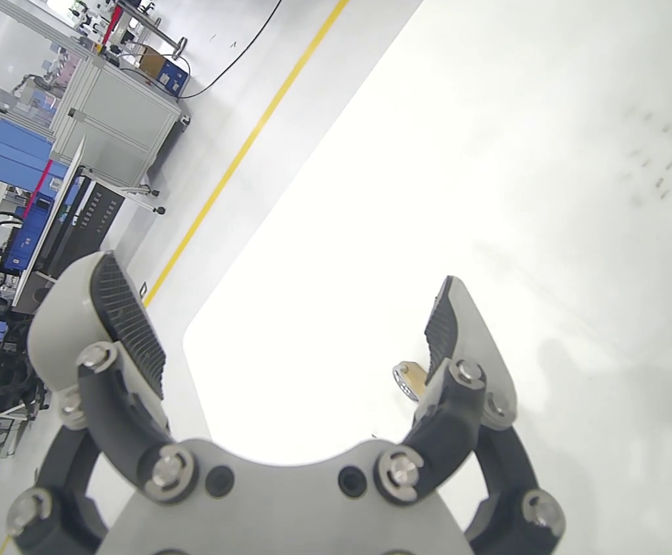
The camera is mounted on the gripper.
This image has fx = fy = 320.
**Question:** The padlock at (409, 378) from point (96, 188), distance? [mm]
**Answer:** About 3013 millimetres apart.

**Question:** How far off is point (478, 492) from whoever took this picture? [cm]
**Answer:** 27.0 centimetres or so.

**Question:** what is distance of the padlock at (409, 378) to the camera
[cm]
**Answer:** The padlock at (409, 378) sits about 28.7 centimetres away.

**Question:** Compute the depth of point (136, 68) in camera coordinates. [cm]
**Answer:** 272.6 centimetres from the camera.

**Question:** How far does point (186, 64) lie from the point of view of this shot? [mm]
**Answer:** Roughly 3292 millimetres.

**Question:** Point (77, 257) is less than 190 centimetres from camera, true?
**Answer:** no

